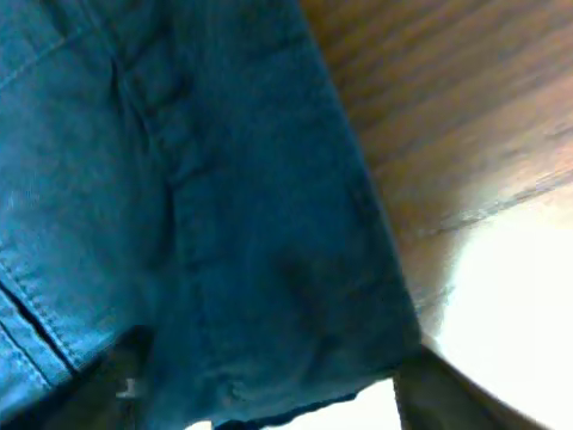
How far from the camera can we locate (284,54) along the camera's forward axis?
7.2cm

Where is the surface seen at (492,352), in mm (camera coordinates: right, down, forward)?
(50, 33, 96)

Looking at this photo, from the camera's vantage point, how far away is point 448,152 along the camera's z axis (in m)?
0.081

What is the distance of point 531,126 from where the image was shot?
0.077 m

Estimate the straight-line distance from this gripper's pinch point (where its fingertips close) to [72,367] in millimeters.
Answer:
51

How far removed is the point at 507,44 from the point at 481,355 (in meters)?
0.070

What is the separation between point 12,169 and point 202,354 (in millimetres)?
60

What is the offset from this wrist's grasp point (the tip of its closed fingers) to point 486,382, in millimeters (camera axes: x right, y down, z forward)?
(55, 7, 4)

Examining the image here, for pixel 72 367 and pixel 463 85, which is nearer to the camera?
pixel 463 85

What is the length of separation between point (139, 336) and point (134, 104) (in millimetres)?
56

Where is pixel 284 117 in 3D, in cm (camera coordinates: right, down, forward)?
(0.0, -1.9, 7.5)

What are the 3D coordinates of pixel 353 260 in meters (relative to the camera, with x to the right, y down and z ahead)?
(0.014, 0.010, 0.083)

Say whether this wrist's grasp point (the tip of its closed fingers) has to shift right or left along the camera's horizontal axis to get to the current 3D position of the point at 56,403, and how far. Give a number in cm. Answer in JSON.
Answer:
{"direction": "left", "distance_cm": 3.1}

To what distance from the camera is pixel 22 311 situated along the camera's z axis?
0.308 ft

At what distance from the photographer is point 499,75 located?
0.244 ft

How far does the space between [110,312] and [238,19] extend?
72 mm

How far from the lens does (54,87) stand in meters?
0.078

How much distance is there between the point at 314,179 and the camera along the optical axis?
3.10 inches

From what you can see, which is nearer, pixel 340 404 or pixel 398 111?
pixel 398 111

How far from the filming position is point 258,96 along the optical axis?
0.243ft

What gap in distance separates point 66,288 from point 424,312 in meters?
0.087

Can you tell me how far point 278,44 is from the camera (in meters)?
0.072

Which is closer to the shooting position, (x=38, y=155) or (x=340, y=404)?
(x=38, y=155)

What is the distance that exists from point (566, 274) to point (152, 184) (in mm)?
91
